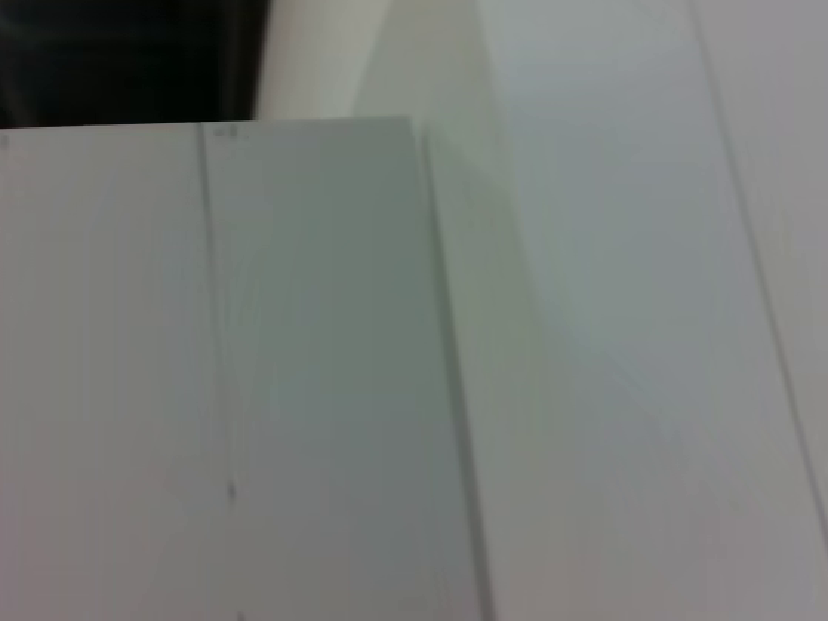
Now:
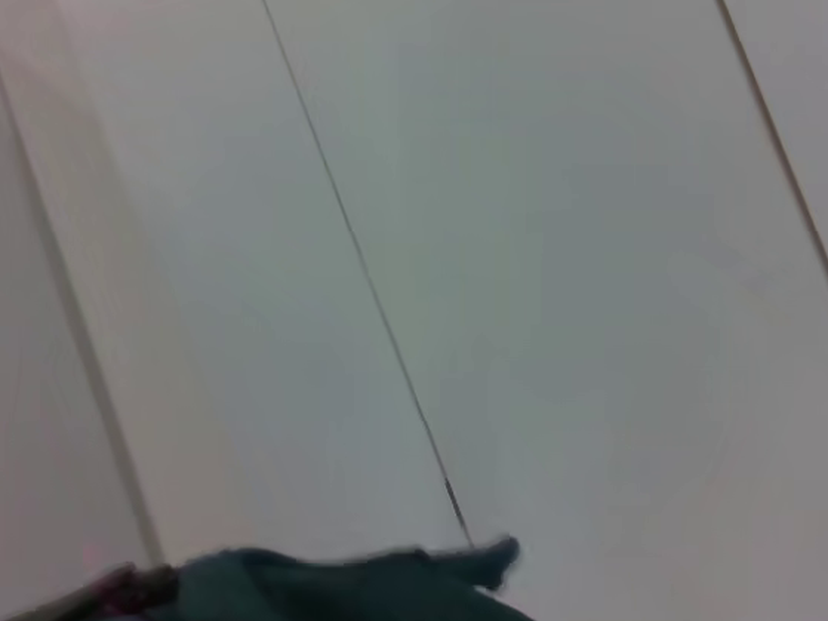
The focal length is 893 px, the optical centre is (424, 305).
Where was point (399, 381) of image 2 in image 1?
[819, 558]
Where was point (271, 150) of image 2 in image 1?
[696, 255]
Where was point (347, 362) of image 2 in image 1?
[750, 513]
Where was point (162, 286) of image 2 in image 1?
[544, 371]
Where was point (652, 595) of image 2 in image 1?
out of view
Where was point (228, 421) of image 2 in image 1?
[592, 531]
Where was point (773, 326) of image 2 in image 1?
out of view
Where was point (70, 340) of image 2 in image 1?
[445, 398]
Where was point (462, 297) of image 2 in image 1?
out of view
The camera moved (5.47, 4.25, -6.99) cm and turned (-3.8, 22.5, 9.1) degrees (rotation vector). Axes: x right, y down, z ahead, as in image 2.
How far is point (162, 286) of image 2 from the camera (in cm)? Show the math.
Same point in image 1: (544, 371)
Lens distortion: small
Corrected for the turn = (544, 371) rotated by (3.8, -22.5, -9.1) degrees = (193, 320)
Parallax in y = 320 - 286 = 34 px
Pixels from centre = 320 - 305 = 15 px
Depth = (focal length · move down - pixels from centre · move ahead) / parallax = (893 · 4.25 - 15 · (-6.99)) / 34 = (3795.25 - (-104.85)) / 34 = 3900.1 / 34 = 114.7 cm
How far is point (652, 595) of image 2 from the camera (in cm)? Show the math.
Same point in image 1: out of view, so can't triangulate
Depth ≈ 62.8 cm
